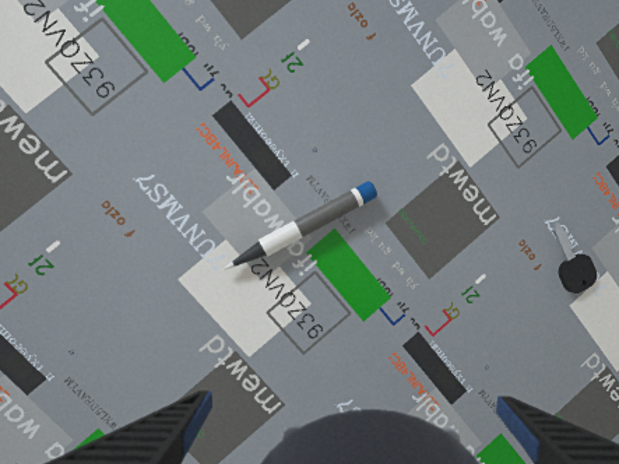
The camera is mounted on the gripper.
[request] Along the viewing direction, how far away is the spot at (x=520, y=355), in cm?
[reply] That's 26.4cm.
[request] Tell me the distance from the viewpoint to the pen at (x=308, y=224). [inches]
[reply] It's about 9.2in away.
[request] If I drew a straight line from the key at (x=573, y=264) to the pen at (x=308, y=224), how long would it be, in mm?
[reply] That's roughly 164mm.
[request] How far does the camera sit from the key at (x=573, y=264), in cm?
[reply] That's 26.3cm.
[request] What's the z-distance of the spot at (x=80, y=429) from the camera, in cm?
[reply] Its depth is about 23.1cm.
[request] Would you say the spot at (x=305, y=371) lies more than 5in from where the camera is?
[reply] Yes.
